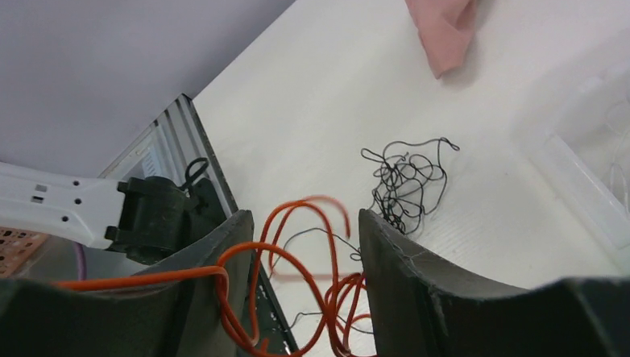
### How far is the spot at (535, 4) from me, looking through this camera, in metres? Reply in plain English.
The range from the camera to the spot at (535, 4) is 0.370 m.

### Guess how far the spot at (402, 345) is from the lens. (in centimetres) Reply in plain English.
The spot at (402, 345) lies at roughly 8.2 cm from the camera.

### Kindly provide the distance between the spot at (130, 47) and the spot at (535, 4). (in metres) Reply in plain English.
The straight-line distance between the spot at (130, 47) and the spot at (535, 4) is 0.560 m.

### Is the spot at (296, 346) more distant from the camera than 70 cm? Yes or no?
no

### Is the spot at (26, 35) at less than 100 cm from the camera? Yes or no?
yes

